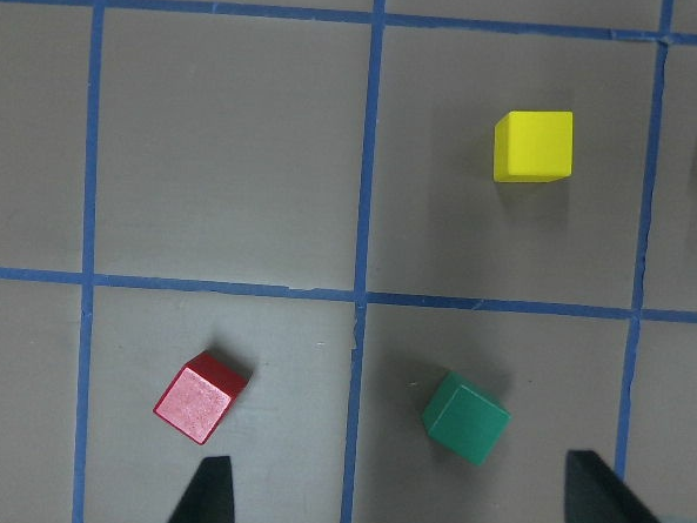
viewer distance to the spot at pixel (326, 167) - 47.2 centimetres
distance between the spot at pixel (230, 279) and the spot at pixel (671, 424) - 41.0 centimetres
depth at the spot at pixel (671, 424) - 47.7 centimetres
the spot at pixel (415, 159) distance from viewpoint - 47.0 centimetres
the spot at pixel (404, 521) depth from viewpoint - 48.3 centimetres
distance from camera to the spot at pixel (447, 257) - 47.3 centimetres
